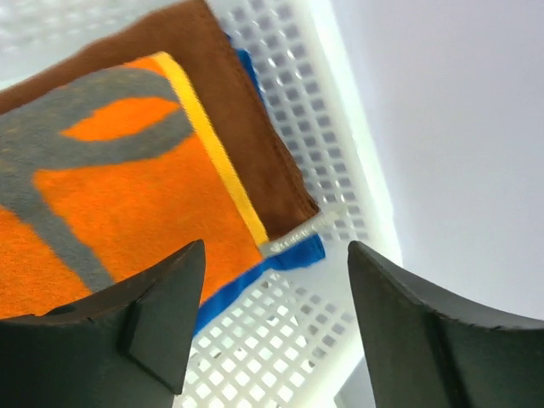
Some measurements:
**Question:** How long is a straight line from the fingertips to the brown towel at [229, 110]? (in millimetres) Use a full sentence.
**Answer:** The Euclidean distance from the gripper fingertips to the brown towel at [229, 110] is 85 millimeters.

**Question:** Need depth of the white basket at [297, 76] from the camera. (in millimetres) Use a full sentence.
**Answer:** From the viewpoint of this photo, the white basket at [297, 76] is 191 millimeters away.

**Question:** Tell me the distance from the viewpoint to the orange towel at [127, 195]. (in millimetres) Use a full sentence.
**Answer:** In camera coordinates, the orange towel at [127, 195] has a depth of 164 millimeters.

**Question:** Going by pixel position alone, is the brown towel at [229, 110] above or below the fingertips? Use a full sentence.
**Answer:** In the frame, the brown towel at [229, 110] is above the fingertips.

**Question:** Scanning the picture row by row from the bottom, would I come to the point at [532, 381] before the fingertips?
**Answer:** Yes.

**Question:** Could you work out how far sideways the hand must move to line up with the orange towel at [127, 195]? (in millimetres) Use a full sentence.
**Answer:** The sideways correction needed to align the end effector with the orange towel at [127, 195] is 73 millimeters left.

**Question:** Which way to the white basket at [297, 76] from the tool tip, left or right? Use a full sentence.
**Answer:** To line up with the white basket at [297, 76], the gripper must shift right.

